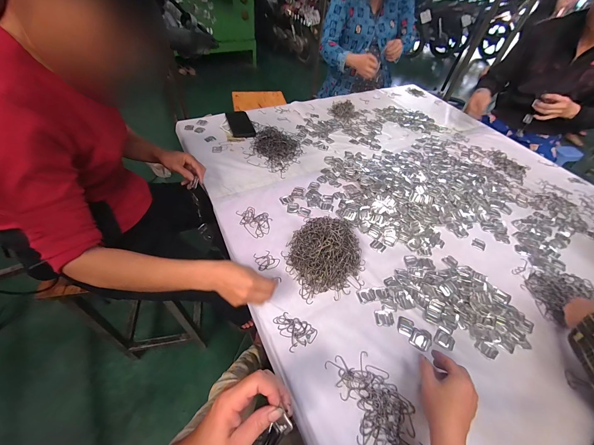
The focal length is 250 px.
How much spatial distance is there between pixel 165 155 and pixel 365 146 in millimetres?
664

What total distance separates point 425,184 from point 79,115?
0.791 metres

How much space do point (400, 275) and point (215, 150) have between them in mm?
668

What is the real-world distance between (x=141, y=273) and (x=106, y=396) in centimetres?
100.9

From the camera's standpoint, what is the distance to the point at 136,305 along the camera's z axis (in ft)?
3.686

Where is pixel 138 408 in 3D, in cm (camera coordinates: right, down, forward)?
(-62.7, 73.4, 100.4)

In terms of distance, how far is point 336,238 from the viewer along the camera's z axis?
527 mm

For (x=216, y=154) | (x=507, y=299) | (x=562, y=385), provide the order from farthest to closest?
1. (x=216, y=154)
2. (x=507, y=299)
3. (x=562, y=385)

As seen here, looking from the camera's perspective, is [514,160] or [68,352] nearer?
[514,160]

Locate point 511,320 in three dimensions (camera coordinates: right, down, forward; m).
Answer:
(0.447, 0.203, 0.528)

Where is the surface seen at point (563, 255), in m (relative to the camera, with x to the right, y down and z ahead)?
(0.703, 0.087, 0.670)

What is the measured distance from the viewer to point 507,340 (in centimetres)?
50.2

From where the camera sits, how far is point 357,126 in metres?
1.011

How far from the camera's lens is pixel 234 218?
65.0 centimetres

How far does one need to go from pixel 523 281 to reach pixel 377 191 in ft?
1.315

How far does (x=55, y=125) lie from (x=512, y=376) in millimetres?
854

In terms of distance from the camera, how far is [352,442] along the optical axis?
386 millimetres

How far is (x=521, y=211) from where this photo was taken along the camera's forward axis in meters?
0.763

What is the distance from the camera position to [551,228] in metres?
0.724

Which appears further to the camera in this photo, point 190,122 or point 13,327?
point 13,327

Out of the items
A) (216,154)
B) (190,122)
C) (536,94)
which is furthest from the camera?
(536,94)

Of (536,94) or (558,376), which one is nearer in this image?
(558,376)

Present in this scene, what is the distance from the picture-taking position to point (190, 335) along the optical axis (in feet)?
3.416
